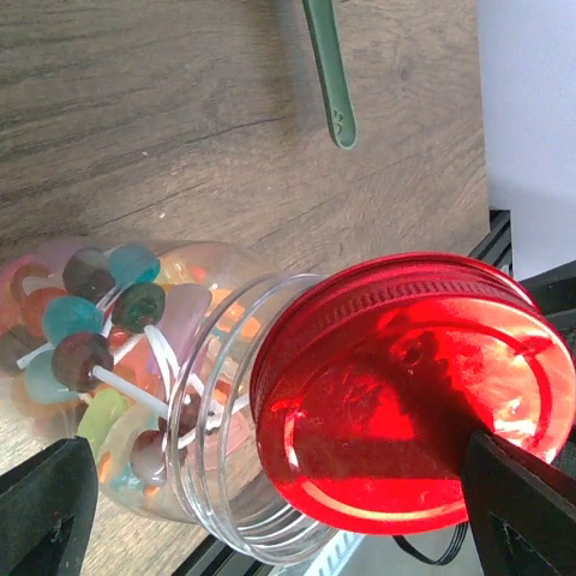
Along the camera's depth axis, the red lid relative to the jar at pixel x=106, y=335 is closer.
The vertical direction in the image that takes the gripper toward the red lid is up.
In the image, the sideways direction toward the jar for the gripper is left.
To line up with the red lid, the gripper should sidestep right.
